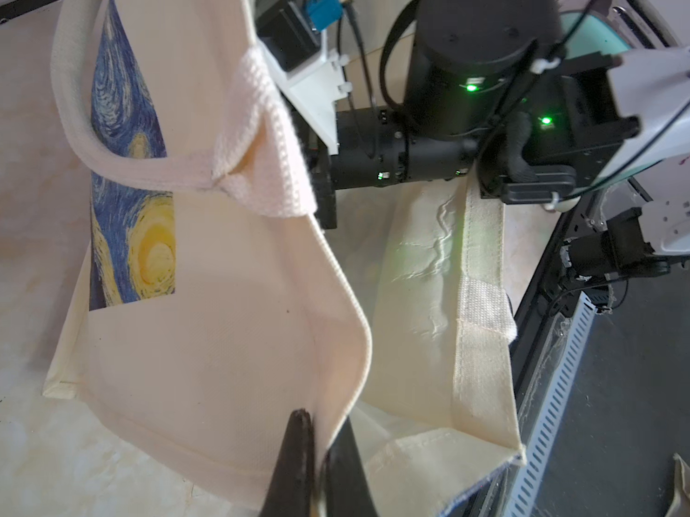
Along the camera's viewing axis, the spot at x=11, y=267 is 10 inches out.
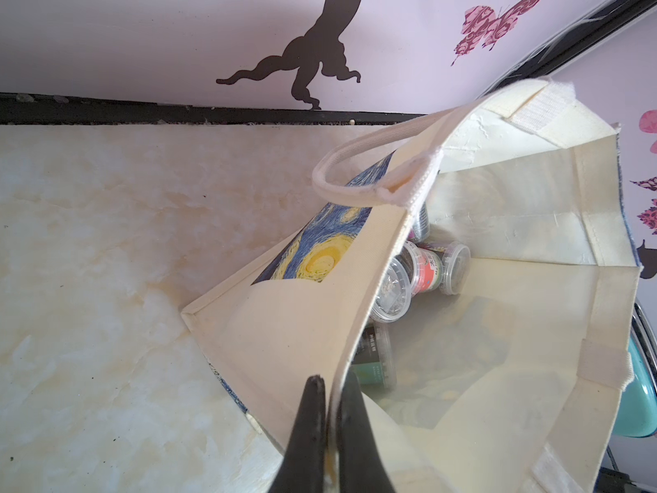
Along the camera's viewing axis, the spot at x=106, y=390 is 10 inches out.
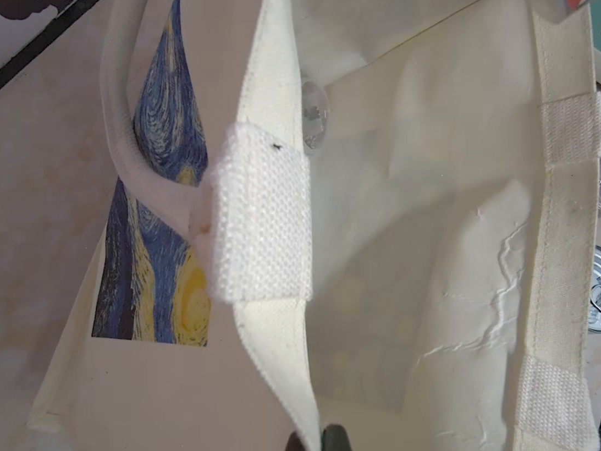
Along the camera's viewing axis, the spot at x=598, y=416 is 14 inches out.
